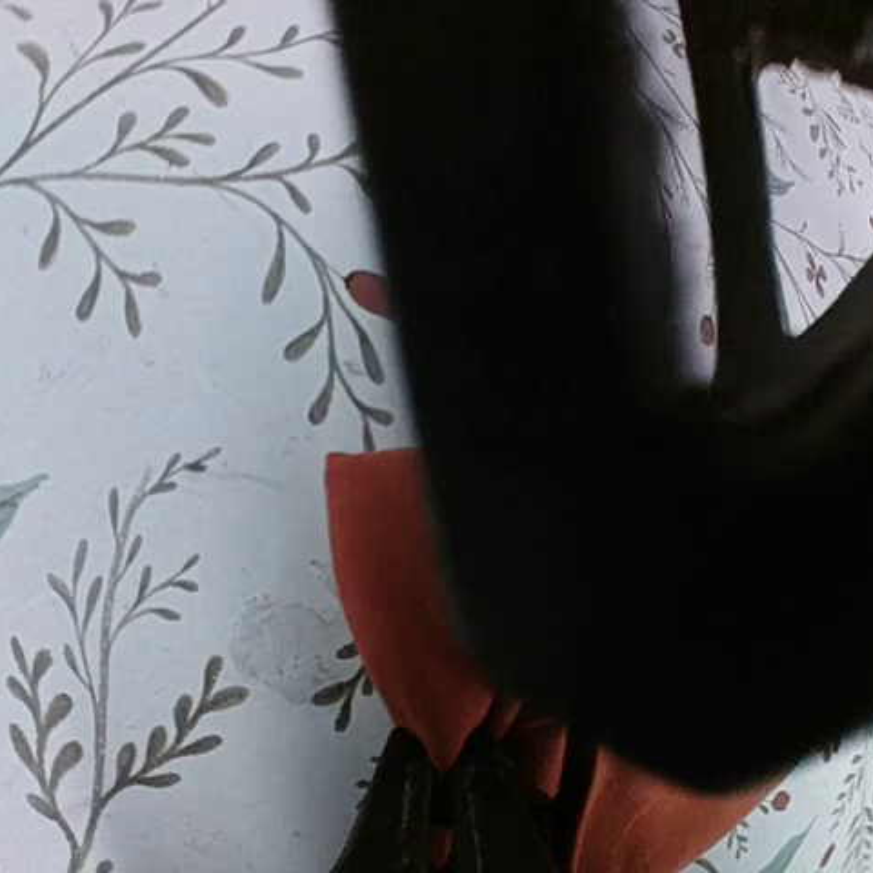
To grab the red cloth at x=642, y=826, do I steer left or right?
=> Right, judging by the image.
